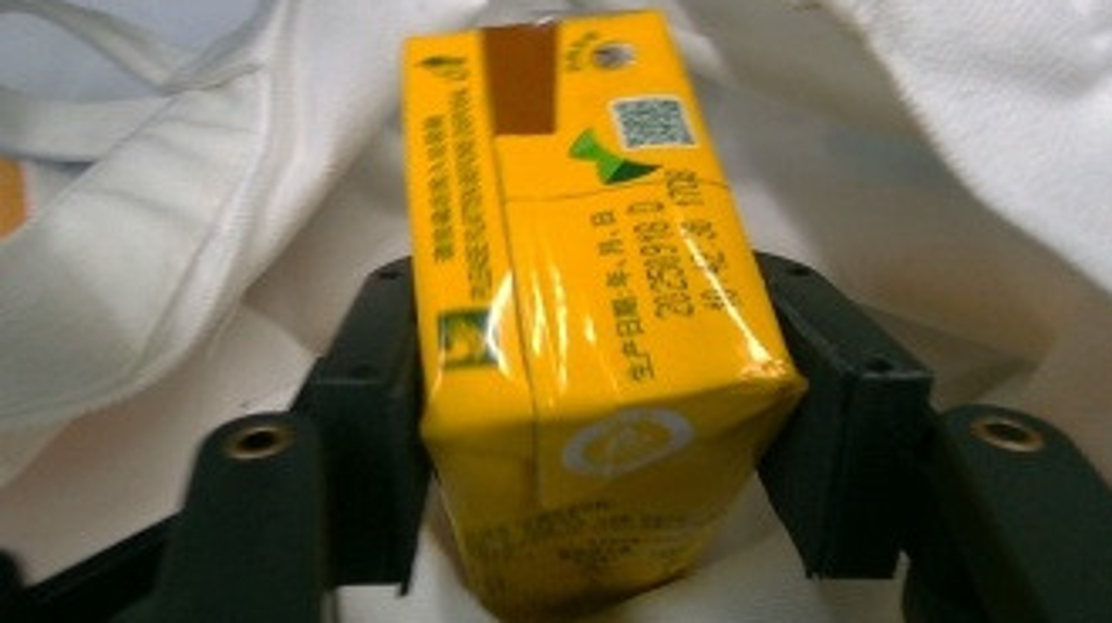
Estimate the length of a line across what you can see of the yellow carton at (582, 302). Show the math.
True size ~ 3.3 cm
Endpoints: (426, 351), (751, 250)
Size in pixels = sqrt((751 - 426)**2 + (351 - 250)**2) = 340 px
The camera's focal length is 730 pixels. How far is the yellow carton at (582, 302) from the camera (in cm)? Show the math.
Depth = focal length * true size / size in pixels = 730 * 3.3 / 340 = 7.1 cm
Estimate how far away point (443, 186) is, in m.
0.078
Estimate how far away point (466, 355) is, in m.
0.068
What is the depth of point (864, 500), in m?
0.072
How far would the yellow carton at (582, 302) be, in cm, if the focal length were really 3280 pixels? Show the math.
Depth = focal length * true size / size in pixels = 3280 * 3.3 / 340 = 31.8 cm
